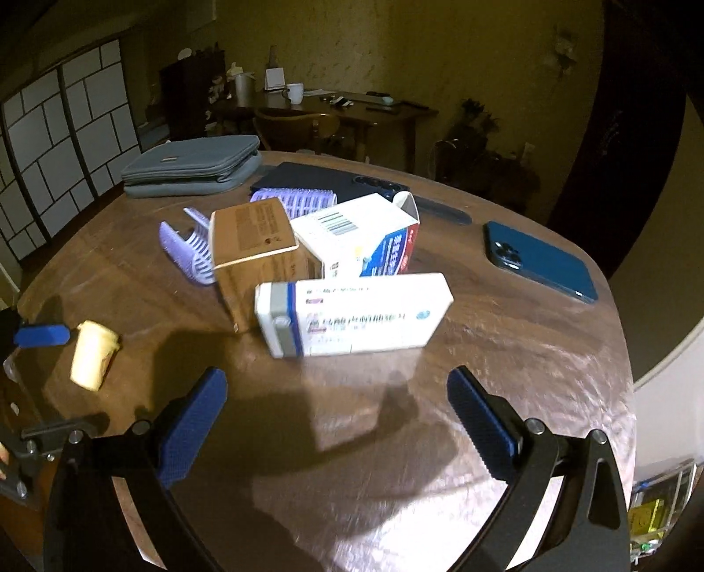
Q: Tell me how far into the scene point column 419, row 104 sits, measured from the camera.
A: That's 1.270 metres.
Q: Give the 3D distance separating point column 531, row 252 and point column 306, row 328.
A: That's roughly 0.232 metres.
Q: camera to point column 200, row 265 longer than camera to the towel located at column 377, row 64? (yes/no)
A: I don't see any towel in this image.
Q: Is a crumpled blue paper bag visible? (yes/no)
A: No
